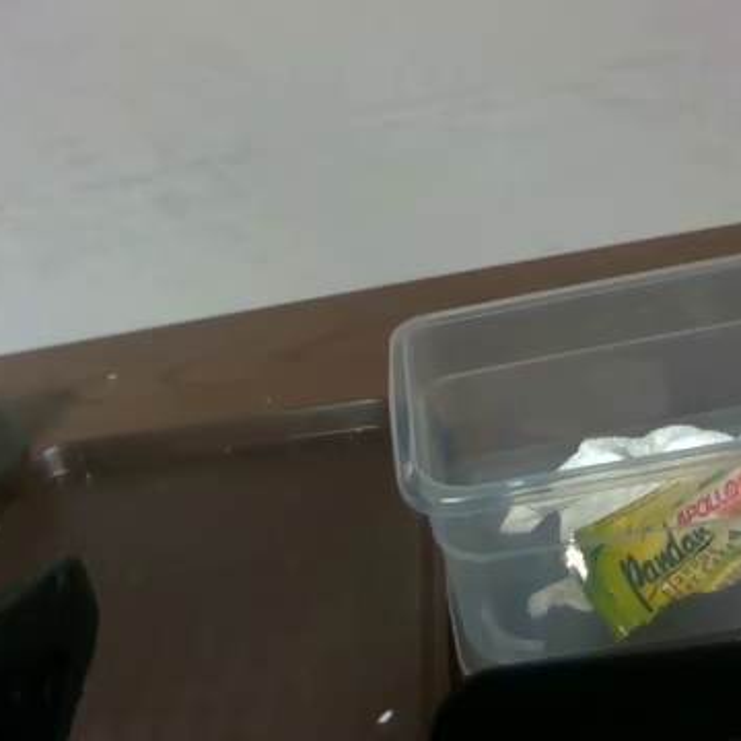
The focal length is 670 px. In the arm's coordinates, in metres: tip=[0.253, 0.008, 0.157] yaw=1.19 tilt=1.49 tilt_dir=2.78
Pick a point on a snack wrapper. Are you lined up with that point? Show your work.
Snack wrapper: pixel (665, 552)
Going straight down, the gripper lands: below the picture
Gap right in the picture ≈ 0.073 m
Gap up in the picture ≈ 0.128 m
Picture right, in the arm's axes = (cos(yaw), sin(yaw)) = (cos(1.19), sin(1.19)) = (0.372, 0.928)
Picture up, in the arm's axes = (-sin(yaw), cos(yaw)) = (-0.928, 0.372)
Move = gap right * picture right + gap up * picture up = 0.073 * (0.372, 0.928) + 0.128 * (-0.928, 0.372) = (-0.092, 0.115) m
Target = tip + move = (0.253, 0.008) + (-0.092, 0.115) = (0.161, 0.123) m
Distance to move = sqrt((-0.092)^2 + 0.115^2) = 0.147 m
Lined up (within 0.02 m)? 0.147 >= 0.02, so no
